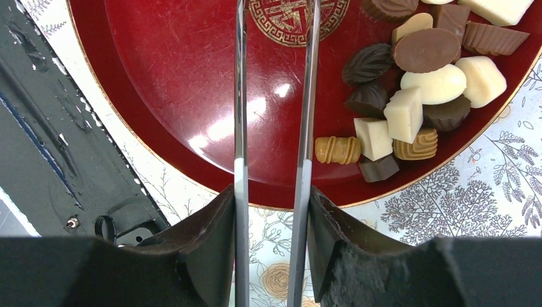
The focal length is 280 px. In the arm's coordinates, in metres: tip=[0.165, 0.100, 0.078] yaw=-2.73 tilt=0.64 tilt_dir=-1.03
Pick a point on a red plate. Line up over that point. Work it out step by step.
Red plate: pixel (156, 44)
Spot straight below the gripper: (281, 157)
Error right in the image: about -0.093 m
Error up in the image: about 0.087 m
Image right, in the arm's axes = (cos(yaw), sin(yaw)) = (cos(-2.73), sin(-2.73)) = (-0.916, -0.400)
Image up, in the arm's axes = (-sin(yaw), cos(yaw)) = (0.400, -0.916)
Move = error right * image right + error up * image up = -0.093 * (-0.916, -0.400) + 0.087 * (0.400, -0.916) = (0.120, -0.042) m
Goal = tip + move = (0.165, 0.100) + (0.120, -0.042) = (0.285, 0.058) m
Length of the move = sqrt(0.120^2 + (-0.042)^2) = 0.127 m
Lined up before the move (within 0.02 m)? 0.127 >= 0.02, so no
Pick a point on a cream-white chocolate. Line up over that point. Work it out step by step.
Cream-white chocolate: pixel (486, 80)
Spot straight below the gripper: (281, 157)
Error right in the image: about 0.127 m
Error up in the image: about 0.059 m
Image right, in the arm's axes = (cos(yaw), sin(yaw)) = (cos(-2.73), sin(-2.73)) = (-0.916, -0.400)
Image up, in the arm's axes = (-sin(yaw), cos(yaw)) = (0.400, -0.916)
Move = error right * image right + error up * image up = 0.127 * (-0.916, -0.400) + 0.059 * (0.400, -0.916) = (-0.093, -0.105) m
Goal = tip + move = (0.165, 0.100) + (-0.093, -0.105) = (0.072, -0.005) m
Length of the move = sqrt((-0.093)^2 + (-0.105)^2) = 0.140 m
Lined up before the move (within 0.02 m)? 0.140 >= 0.02, so no
